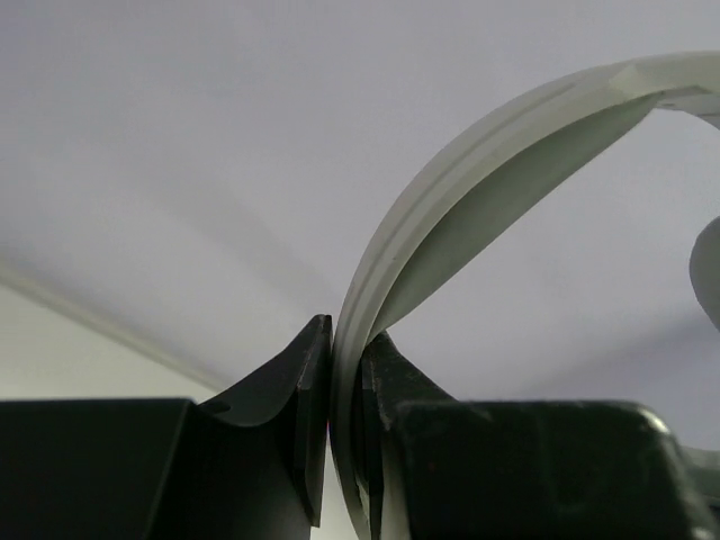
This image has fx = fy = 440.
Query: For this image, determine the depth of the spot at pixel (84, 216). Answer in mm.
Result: 500 mm
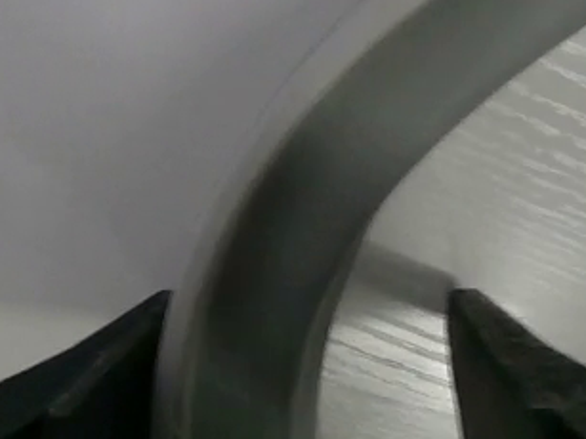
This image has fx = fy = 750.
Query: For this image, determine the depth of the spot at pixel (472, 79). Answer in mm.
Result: 125 mm
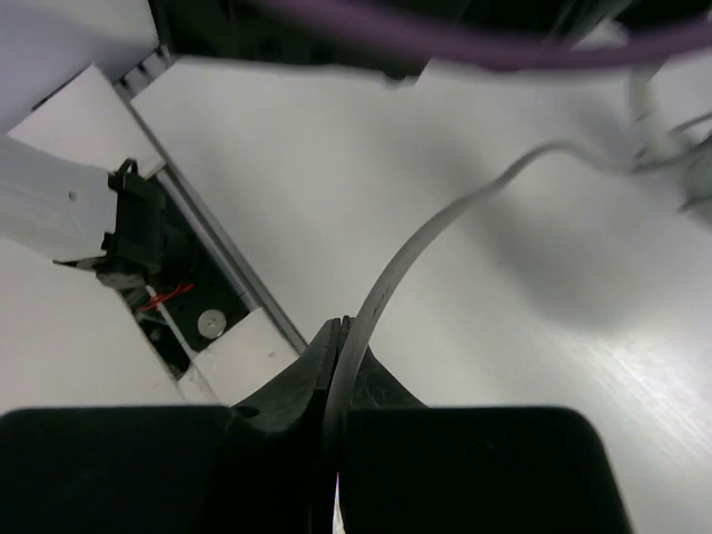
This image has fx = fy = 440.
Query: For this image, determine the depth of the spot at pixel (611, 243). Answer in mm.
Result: 391 mm
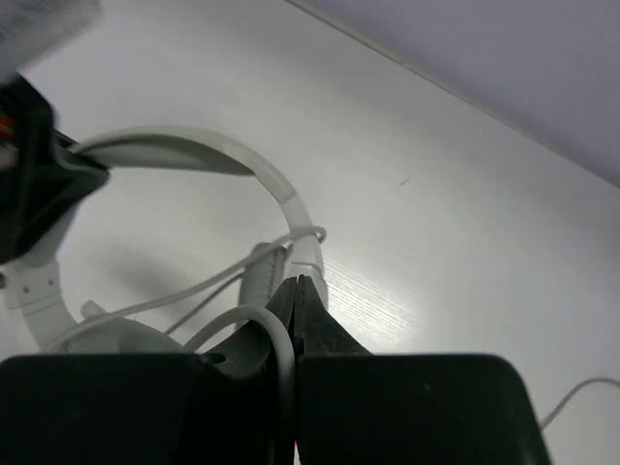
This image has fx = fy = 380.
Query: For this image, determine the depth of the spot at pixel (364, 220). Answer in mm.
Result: 508 mm
